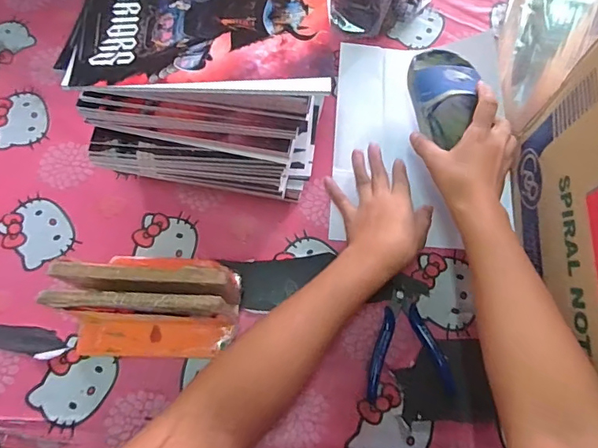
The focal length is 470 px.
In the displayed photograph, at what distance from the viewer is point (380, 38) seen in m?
0.634

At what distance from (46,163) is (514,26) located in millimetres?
600

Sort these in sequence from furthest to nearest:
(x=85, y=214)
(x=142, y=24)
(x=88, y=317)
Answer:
(x=85, y=214)
(x=88, y=317)
(x=142, y=24)

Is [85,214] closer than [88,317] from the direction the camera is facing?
No

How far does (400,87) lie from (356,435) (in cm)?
41.5

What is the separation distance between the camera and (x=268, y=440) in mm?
484

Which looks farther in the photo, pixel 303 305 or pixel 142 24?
pixel 303 305

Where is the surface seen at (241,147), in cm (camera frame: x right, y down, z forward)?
(-5.6, -7.6, 45.4)

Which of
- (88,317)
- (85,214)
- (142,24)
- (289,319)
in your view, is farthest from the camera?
(85,214)

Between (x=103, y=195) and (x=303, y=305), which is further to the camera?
(x=103, y=195)

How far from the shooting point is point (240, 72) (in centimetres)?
34.8

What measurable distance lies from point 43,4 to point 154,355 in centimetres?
52.4

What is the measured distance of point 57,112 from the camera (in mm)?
612

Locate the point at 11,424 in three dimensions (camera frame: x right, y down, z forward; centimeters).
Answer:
(-27.9, 19.2, 49.1)

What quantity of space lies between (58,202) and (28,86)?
183mm

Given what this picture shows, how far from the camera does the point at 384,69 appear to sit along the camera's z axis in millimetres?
618

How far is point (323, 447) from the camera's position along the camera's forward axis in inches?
18.97

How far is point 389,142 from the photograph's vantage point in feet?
1.925

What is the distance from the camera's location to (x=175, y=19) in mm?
367

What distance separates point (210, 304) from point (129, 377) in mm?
156

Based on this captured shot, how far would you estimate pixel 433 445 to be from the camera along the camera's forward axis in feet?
1.582

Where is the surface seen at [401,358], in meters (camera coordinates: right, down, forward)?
(0.107, 0.136, 0.503)

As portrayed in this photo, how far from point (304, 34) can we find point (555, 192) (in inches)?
11.42
